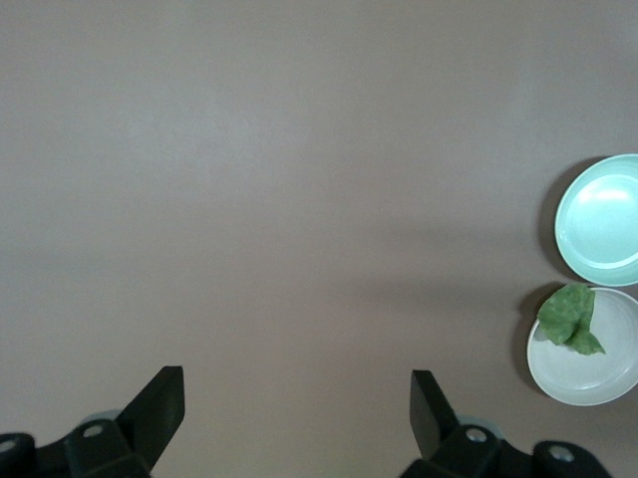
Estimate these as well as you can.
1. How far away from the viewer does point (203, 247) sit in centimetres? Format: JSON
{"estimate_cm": 61.3}
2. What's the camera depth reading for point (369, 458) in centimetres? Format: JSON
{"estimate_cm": 66.7}
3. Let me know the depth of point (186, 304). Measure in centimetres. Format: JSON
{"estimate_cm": 62.8}
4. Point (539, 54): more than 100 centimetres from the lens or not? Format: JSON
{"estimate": false}
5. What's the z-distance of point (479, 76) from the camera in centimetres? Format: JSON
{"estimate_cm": 56.6}
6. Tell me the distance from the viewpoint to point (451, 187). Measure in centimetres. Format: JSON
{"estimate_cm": 59.3}
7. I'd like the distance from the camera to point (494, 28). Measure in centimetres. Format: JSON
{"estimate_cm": 55.6}
